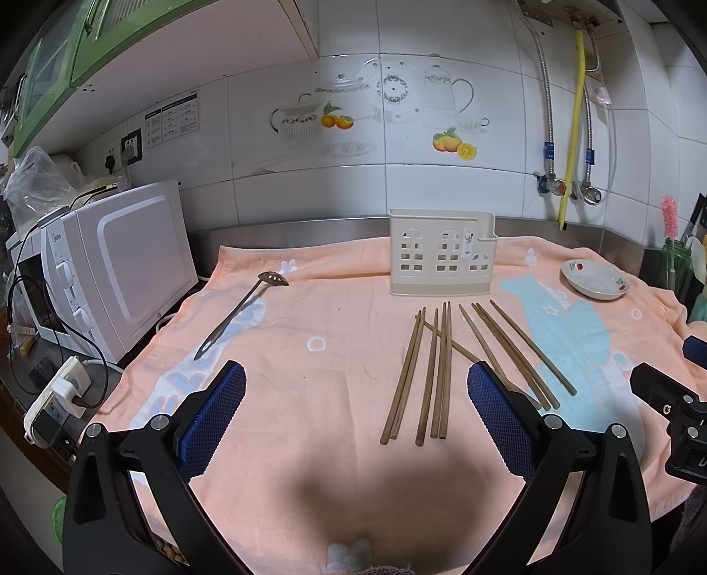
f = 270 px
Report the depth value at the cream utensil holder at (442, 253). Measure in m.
0.438 m.

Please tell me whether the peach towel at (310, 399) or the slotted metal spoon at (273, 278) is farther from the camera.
The slotted metal spoon.

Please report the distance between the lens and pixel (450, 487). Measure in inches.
6.8 in.

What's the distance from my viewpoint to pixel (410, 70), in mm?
418 mm.

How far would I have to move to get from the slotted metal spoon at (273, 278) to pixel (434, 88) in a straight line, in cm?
50.9 cm.

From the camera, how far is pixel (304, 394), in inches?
11.1 in.

